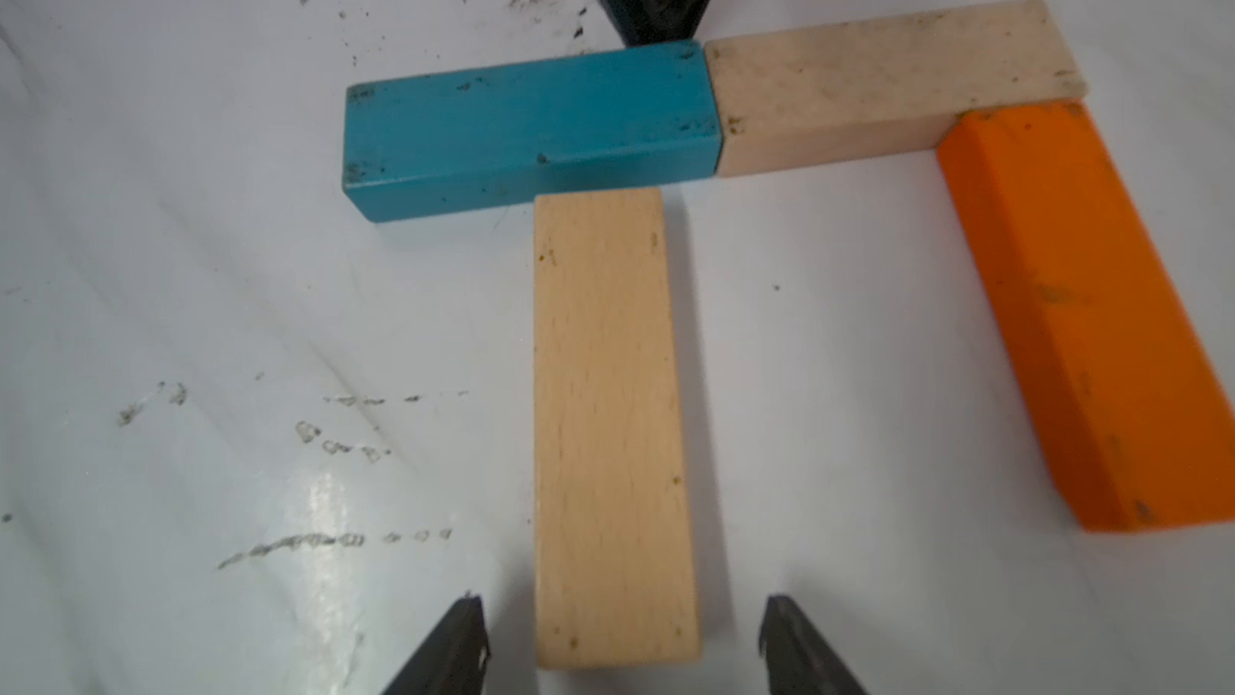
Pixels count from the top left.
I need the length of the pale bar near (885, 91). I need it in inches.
approximately 3.5in
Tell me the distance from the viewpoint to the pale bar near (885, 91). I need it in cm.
approximately 12.3cm
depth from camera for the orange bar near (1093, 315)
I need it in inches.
approximately 4.2in
